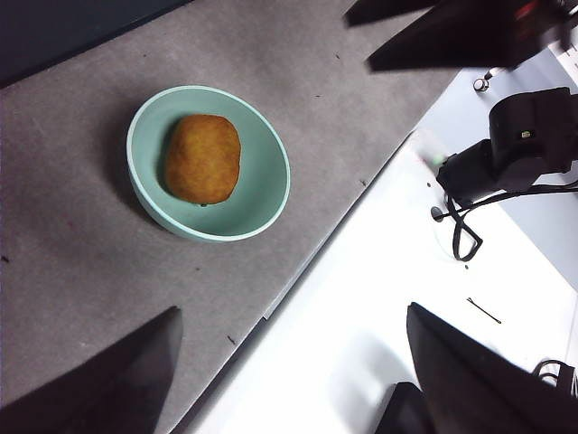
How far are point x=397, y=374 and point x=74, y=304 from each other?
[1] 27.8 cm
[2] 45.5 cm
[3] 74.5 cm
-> [1]
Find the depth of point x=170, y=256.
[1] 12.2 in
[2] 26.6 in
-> [1]
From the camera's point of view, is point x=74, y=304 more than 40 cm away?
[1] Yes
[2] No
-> [2]
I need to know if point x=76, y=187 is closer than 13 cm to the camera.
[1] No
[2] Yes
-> [1]
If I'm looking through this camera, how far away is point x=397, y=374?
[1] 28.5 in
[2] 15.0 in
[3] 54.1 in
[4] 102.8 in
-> [2]
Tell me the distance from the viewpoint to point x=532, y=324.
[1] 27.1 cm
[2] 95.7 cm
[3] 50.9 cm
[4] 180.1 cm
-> [3]
